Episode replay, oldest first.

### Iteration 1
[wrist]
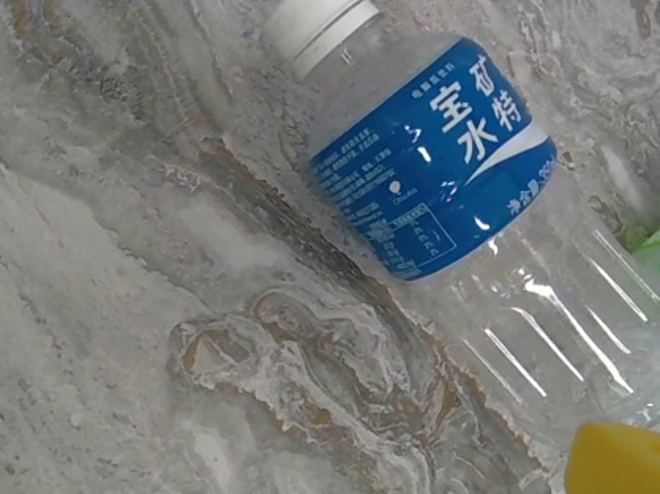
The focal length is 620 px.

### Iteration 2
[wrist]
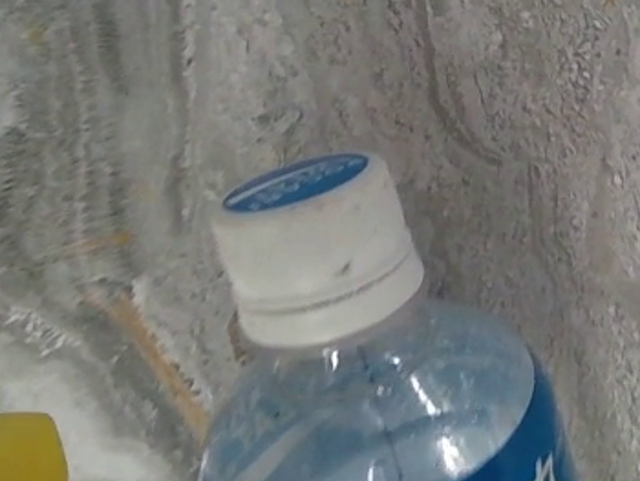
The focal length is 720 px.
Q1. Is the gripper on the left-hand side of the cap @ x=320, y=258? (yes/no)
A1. No.

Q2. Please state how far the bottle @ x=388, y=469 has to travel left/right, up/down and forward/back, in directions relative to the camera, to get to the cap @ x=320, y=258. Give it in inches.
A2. left: 0.4, then up: 1.2, then forward: 0.0

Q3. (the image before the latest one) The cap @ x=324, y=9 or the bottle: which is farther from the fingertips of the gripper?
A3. cap

